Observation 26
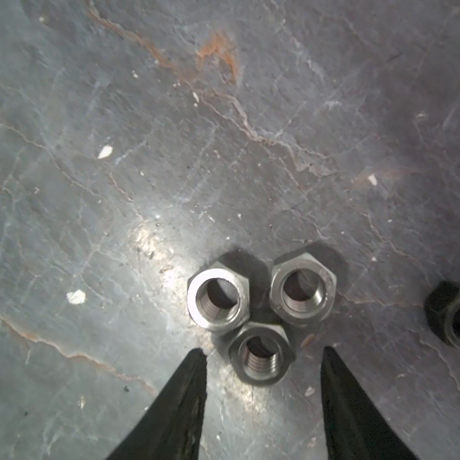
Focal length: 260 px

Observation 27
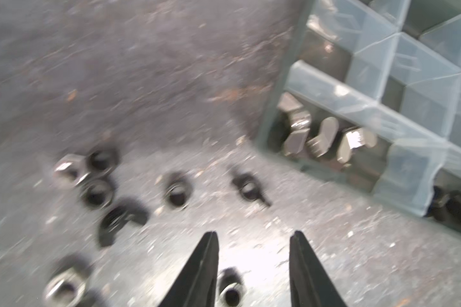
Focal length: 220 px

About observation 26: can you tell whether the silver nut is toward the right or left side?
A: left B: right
B
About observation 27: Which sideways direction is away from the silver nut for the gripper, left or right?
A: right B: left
A
